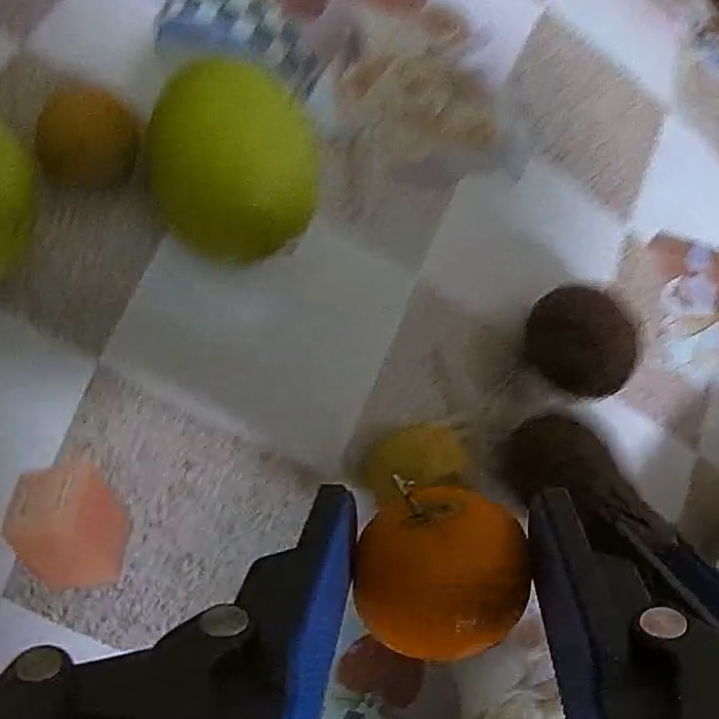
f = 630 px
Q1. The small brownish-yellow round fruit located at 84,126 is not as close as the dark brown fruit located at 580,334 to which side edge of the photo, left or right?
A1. right

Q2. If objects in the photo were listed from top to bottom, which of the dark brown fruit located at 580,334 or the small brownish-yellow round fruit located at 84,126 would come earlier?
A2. the small brownish-yellow round fruit

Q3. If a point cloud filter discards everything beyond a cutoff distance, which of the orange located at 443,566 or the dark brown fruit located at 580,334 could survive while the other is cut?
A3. the orange

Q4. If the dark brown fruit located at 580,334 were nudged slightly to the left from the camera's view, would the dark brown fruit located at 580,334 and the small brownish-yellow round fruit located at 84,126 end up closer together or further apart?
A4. closer together

